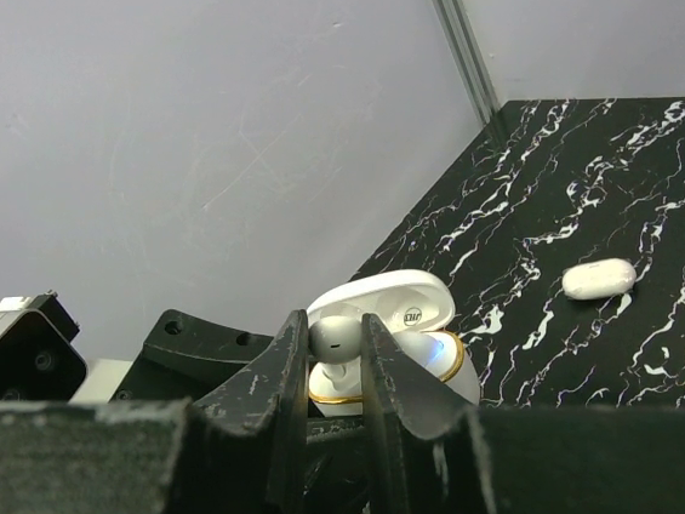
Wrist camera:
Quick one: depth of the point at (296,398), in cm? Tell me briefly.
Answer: Along the camera's viewing axis, the point at (296,398) is 8.6 centimetres out.
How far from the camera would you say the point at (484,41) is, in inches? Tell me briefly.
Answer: The distance between the lens and the point at (484,41) is 30.3 inches.
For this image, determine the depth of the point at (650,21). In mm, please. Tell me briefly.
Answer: The point at (650,21) sits 586 millimetres from the camera.
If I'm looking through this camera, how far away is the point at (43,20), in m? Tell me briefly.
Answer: The camera is separated from the point at (43,20) by 0.461 metres.
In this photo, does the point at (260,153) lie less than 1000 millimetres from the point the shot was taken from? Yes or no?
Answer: Yes
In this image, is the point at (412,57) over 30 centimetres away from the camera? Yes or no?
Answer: Yes
